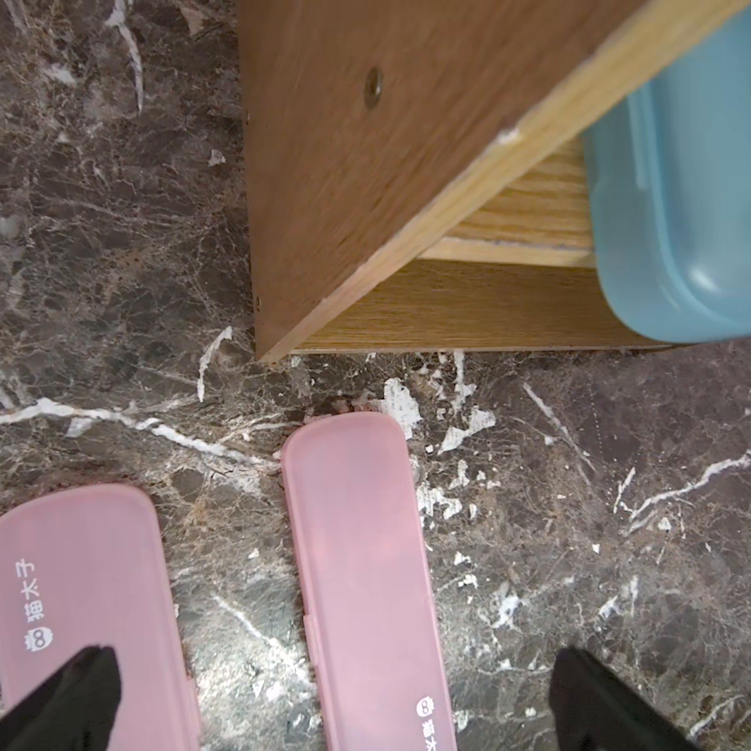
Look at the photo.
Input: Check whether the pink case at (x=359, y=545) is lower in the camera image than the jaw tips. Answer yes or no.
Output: No.
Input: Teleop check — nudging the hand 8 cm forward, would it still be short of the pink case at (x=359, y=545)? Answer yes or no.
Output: Yes.
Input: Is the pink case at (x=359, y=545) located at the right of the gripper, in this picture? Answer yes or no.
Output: Yes.
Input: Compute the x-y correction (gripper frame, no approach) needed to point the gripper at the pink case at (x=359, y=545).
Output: Right 1.5 cm; down 9.4 cm.
